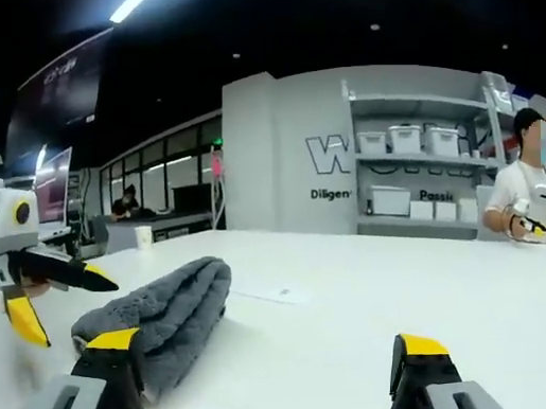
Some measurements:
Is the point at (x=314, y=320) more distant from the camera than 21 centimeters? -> yes
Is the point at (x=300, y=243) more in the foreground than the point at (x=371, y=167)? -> yes
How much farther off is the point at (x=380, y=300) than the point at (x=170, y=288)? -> about 11.7 centimeters
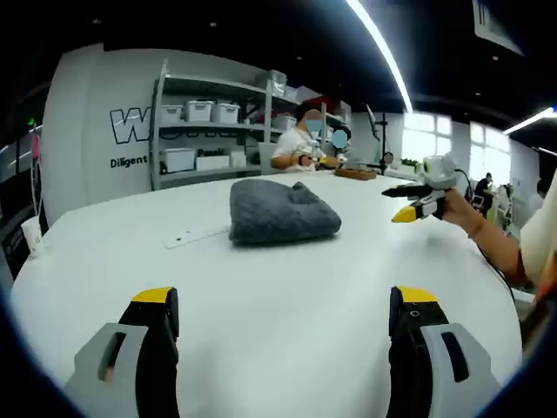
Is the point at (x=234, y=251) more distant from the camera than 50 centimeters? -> no
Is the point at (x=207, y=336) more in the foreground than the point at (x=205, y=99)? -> yes
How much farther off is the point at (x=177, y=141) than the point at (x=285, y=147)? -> about 68.4 centimeters
